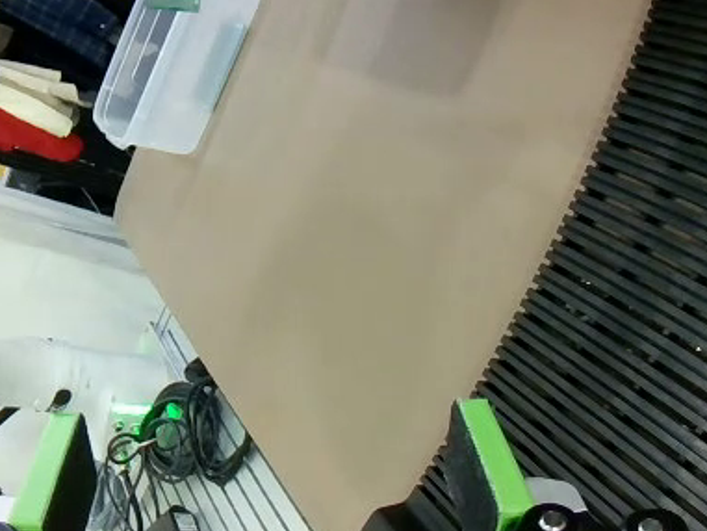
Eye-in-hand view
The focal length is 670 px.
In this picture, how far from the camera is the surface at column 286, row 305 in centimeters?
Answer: 60.6
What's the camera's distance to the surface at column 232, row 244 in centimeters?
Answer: 70.9
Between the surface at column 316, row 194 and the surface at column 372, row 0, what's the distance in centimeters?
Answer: 19.8
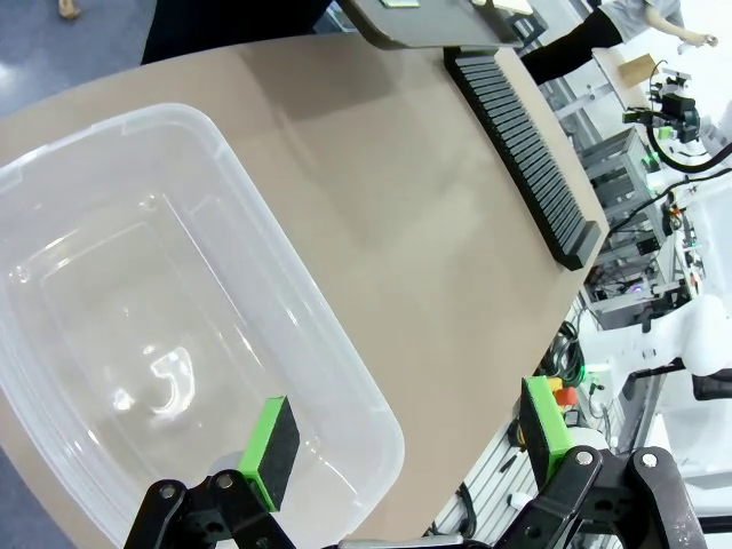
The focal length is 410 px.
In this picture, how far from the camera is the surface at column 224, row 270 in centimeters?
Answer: 35.4
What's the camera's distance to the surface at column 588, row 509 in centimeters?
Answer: 8.4
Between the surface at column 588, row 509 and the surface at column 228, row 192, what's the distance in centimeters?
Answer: 28.9
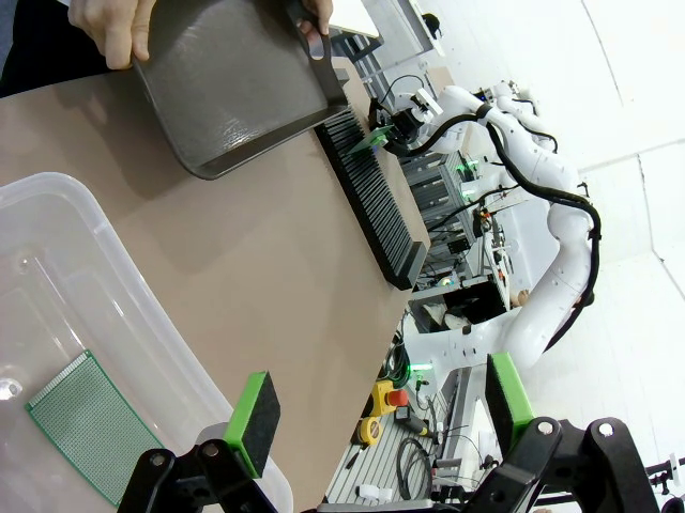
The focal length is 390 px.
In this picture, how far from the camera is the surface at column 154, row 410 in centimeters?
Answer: 31.0
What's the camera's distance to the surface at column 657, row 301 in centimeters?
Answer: 297.4
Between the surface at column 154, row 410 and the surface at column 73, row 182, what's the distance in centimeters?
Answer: 21.6
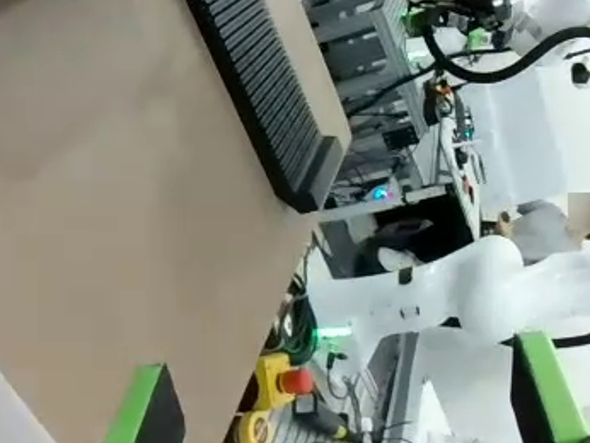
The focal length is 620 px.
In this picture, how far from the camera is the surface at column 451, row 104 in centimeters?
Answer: 283.6
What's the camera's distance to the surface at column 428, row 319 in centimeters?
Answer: 104.9
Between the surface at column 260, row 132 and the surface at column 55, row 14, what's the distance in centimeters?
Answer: 33.8
